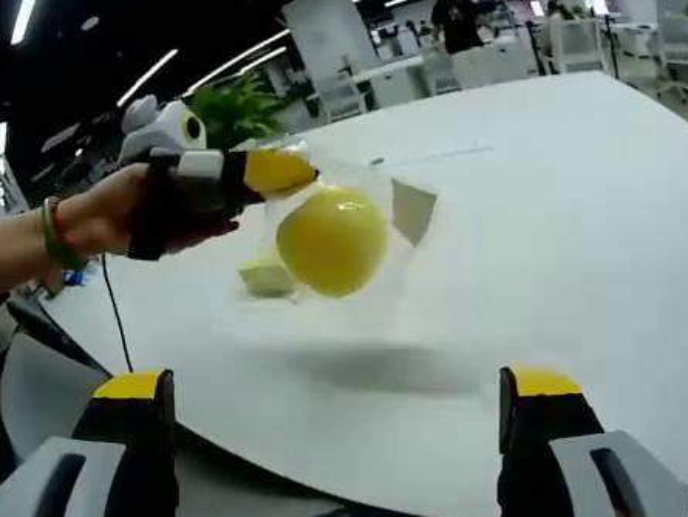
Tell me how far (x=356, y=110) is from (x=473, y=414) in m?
3.524

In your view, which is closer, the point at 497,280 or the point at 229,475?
the point at 229,475

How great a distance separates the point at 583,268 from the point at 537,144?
0.325m

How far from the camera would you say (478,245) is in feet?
1.125

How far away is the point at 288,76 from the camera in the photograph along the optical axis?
4900 millimetres

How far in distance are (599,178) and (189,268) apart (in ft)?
2.360

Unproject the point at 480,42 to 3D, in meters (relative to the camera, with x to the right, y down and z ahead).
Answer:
(1.205, -1.836, 2.198)

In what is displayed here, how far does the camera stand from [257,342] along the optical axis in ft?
1.158

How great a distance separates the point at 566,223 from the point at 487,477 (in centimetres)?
27.7

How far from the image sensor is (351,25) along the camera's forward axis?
4395 mm

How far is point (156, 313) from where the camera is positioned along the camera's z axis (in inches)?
19.70

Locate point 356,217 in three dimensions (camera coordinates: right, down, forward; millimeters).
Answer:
(8, -28, 220)

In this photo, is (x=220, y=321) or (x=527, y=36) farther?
(x=527, y=36)

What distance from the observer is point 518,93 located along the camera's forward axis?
76.0 cm

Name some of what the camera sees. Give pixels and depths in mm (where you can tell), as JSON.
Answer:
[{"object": "potted plant", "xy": [240, 102], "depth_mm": 807}, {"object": "white table", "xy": [583, 236], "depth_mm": 277}, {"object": "grey mesh chair", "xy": [71, 397]}, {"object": "yellow silicone block", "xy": [331, 239], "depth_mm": 220}]

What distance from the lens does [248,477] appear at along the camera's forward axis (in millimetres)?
219

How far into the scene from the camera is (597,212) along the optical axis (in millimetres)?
291

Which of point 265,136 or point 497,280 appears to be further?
point 265,136
